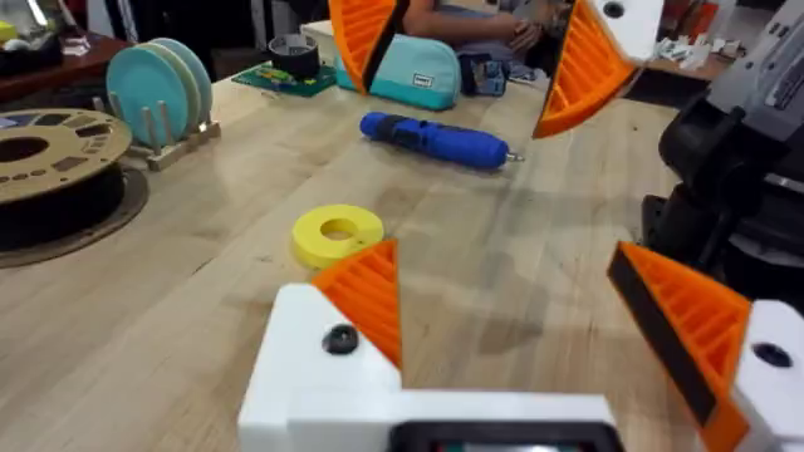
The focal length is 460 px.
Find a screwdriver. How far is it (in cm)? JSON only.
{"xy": [432, 138], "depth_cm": 60.2}
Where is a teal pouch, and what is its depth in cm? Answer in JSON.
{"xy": [421, 69], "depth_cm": 75.0}
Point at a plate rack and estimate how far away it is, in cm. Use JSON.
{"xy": [168, 156], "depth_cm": 56.1}
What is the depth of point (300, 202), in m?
0.515
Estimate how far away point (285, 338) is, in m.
0.129
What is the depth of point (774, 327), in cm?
14.9
